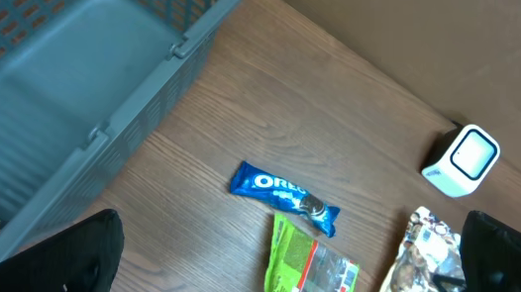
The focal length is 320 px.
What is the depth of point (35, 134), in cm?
45.7
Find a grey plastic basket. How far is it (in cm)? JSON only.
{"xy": [100, 9], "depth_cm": 53.7}
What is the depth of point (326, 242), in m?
0.555
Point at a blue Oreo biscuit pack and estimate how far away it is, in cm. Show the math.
Position in the image: (257, 184)
Endpoints: (235, 175), (333, 220)
Apparent size = sqrt((333 - 235)^2 + (220 - 175)^2) = 108 px
Real size: about 17.8 cm
Depth = focal length * real size / apparent size = 320 * 17.8 / 108 = 52.7 cm
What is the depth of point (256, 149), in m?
0.570
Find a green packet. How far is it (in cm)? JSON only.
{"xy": [309, 268], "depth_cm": 50.0}
